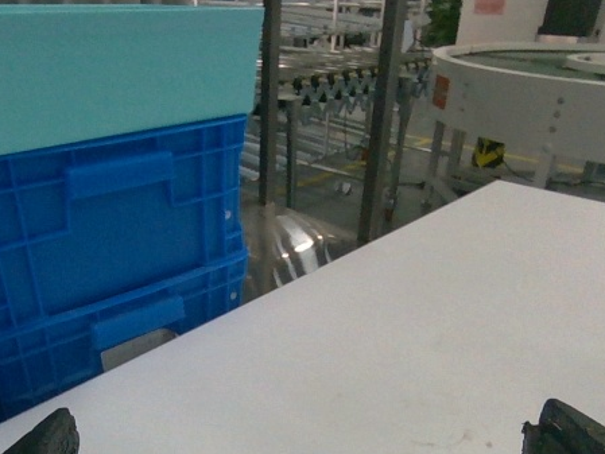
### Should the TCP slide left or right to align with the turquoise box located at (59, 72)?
Left

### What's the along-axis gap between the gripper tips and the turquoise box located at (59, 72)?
388 millimetres

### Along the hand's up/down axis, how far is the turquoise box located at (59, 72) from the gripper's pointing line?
13 millimetres up

